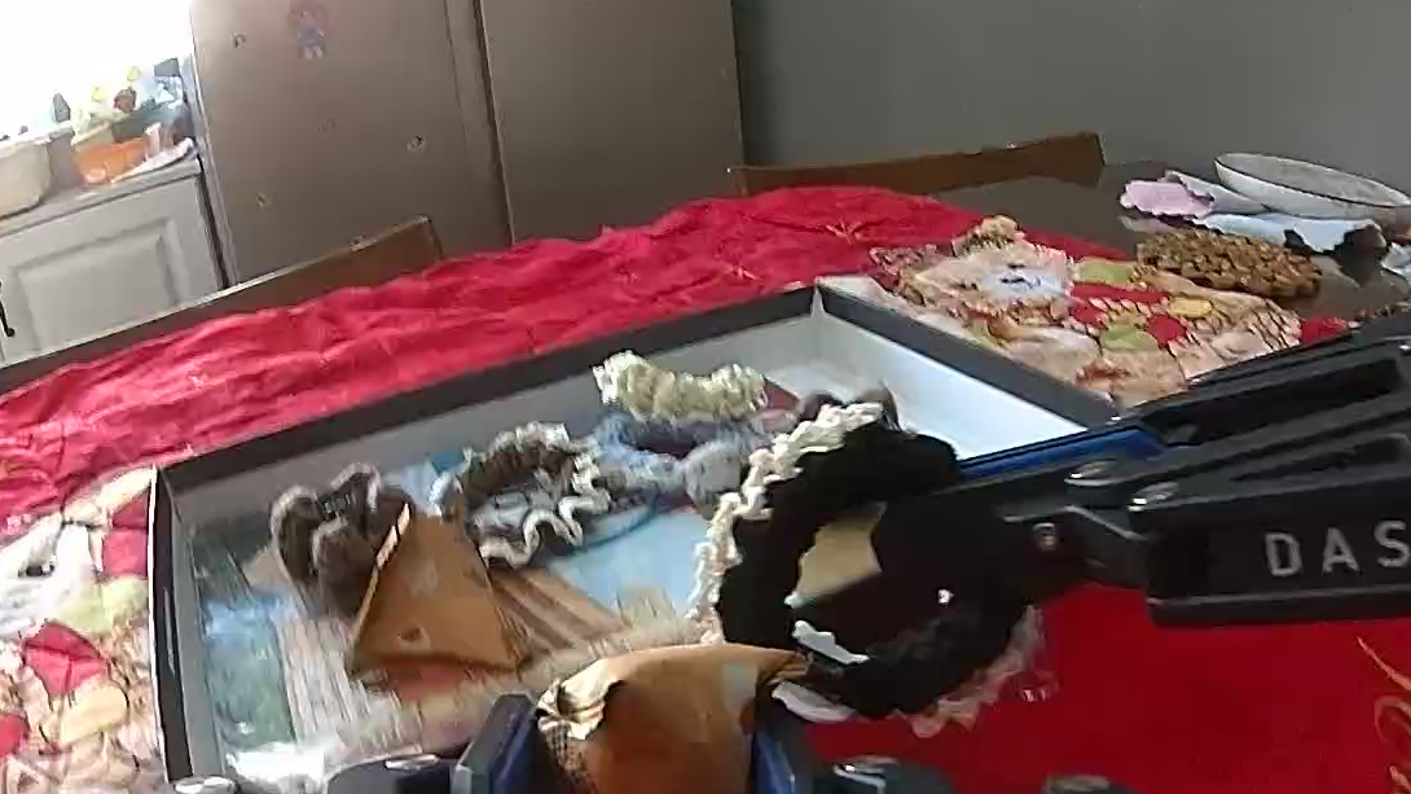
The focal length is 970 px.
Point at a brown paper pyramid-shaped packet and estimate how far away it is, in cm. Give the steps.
Location: (430, 602)
Edges: (436, 518), (436, 659)
Size in pixels = 659 - 518 = 141 px
Physical size: about 4.1 cm
Distance = focal length * physical size / size in pixels = 970 * 4.1 / 141 = 28.2 cm
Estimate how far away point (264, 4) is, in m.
1.195
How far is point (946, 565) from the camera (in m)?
0.169
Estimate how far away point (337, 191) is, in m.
1.363
